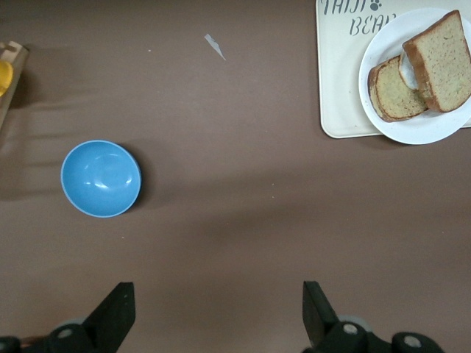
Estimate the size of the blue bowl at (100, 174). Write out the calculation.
True span ~ 13.1 cm
Edge pixels: (61, 178), (140, 178)
Span in pixels = 140 - 61 = 79 px
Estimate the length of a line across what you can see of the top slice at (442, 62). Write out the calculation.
True span ~ 14.0 cm
Edge pixels: (430, 27), (459, 106)
Span in pixels = sqrt((459 - 430)**2 + (106 - 27)**2) = 84 px
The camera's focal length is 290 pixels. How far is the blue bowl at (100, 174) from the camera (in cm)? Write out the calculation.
Depth = focal length * true span / span in pixels = 290 * 13.1 / 79 = 48.1 cm
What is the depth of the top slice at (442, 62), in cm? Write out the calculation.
Depth = focal length * true span / span in pixels = 290 * 14.0 / 84 = 48.3 cm
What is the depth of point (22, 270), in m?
0.565
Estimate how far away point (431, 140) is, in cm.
50.6
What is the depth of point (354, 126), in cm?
53.0
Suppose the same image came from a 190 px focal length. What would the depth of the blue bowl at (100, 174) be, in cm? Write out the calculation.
Depth = focal length * true span / span in pixels = 190 * 13.1 / 79 = 31.5 cm
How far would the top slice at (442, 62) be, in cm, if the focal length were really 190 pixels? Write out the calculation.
Depth = focal length * true span / span in pixels = 190 * 14.0 / 84 = 31.7 cm
